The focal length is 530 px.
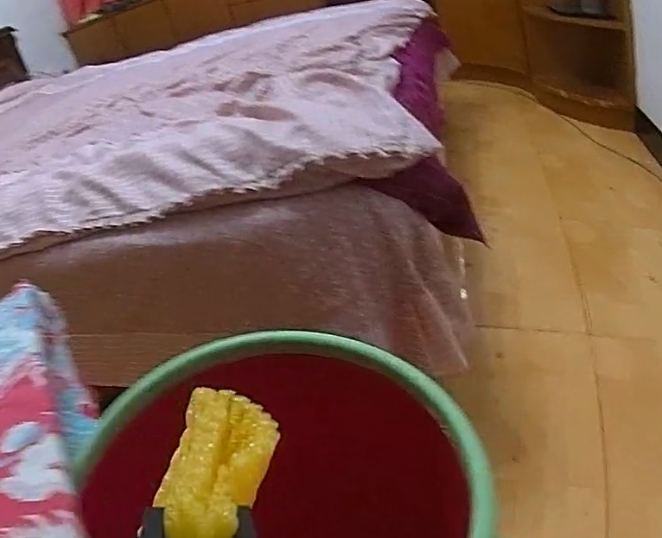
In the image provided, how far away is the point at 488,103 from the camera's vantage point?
2364mm

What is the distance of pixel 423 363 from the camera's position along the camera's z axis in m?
0.731

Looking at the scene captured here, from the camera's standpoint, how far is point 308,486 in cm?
36.6

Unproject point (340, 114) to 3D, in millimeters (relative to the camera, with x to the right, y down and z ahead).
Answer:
(21, -209, 699)

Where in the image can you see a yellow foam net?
[213, 480]

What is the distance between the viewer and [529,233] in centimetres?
139.0

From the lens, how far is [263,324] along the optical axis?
28.78 inches

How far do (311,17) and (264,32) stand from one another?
0.198m

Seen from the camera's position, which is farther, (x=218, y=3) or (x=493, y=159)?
(x=218, y=3)

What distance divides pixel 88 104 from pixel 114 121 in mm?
491

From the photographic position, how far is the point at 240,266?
70.1 cm

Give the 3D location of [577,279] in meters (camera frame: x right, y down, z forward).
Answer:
(0.608, -0.006, 1.205)

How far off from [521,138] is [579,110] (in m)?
0.407

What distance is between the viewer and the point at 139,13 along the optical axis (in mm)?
2880

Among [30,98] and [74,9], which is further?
[74,9]

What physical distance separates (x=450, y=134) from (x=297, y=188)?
154.2cm

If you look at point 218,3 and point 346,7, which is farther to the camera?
point 218,3

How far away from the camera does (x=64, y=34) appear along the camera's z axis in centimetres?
300.7
